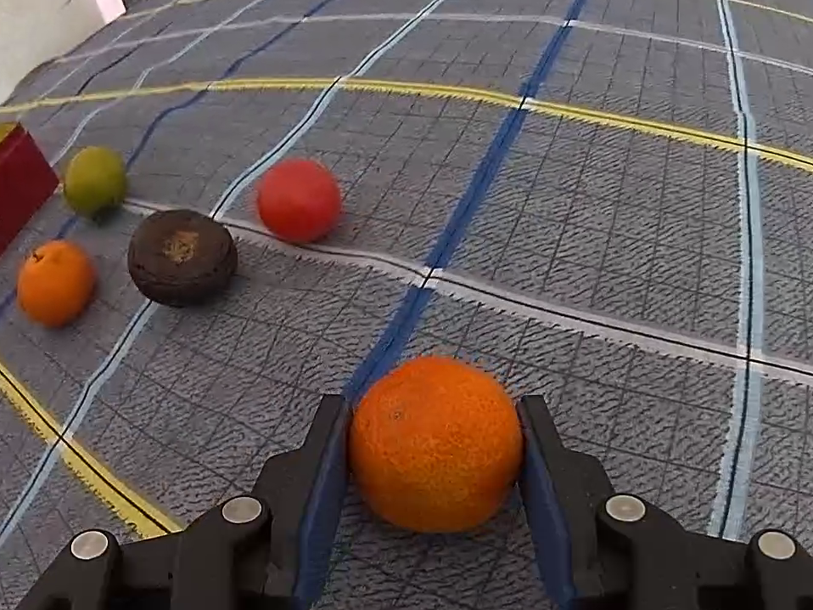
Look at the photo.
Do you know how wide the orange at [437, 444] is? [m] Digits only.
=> 0.036
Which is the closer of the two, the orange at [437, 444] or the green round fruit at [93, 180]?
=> orange
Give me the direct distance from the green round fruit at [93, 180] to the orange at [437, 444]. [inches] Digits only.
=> 8.4
